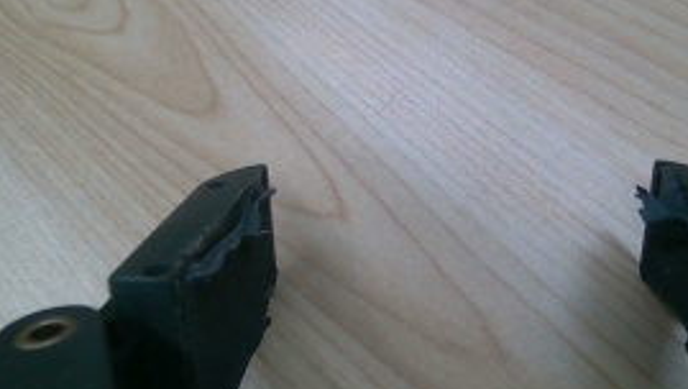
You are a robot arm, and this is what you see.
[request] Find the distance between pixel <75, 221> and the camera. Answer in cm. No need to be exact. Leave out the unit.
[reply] 12
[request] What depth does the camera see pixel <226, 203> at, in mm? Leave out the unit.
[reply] 81
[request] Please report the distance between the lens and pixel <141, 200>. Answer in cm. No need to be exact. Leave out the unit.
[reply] 12
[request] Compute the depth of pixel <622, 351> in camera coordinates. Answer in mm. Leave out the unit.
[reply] 96
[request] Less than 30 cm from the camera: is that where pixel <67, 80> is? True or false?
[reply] True
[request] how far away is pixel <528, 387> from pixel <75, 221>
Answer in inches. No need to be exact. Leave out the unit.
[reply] 4
